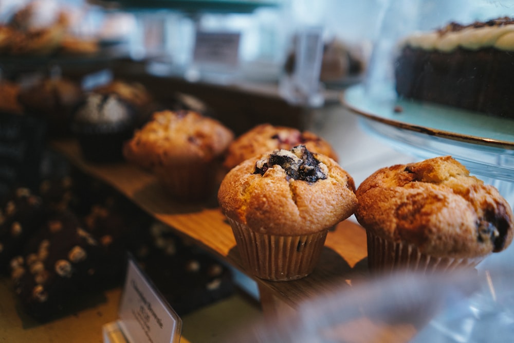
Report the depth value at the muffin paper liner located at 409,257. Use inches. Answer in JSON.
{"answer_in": 10.9}

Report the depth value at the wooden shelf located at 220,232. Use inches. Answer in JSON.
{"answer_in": 14.7}

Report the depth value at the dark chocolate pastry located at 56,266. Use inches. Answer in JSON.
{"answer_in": 15.2}

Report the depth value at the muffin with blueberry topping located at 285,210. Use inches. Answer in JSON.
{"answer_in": 11.2}

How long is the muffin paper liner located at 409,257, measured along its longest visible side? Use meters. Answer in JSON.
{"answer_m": 0.064}

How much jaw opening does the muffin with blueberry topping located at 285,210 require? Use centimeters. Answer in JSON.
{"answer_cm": 8.6}

